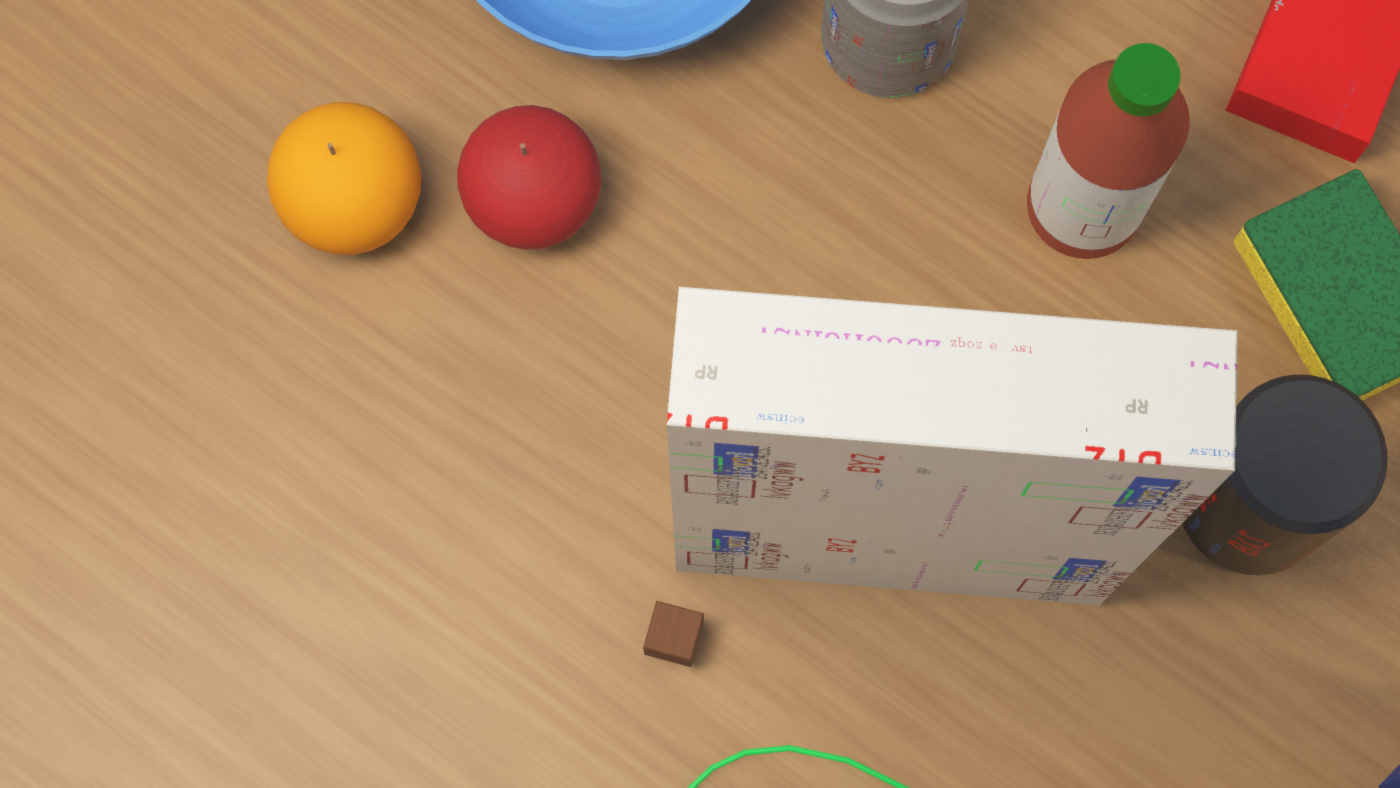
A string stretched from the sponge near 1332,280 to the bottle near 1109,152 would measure 164 mm.
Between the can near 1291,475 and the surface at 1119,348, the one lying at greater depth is the can near 1291,475.
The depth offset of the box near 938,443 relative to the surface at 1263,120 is -337 mm.
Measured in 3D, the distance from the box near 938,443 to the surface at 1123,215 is 308 mm.
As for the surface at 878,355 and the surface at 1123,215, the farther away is the surface at 1123,215.
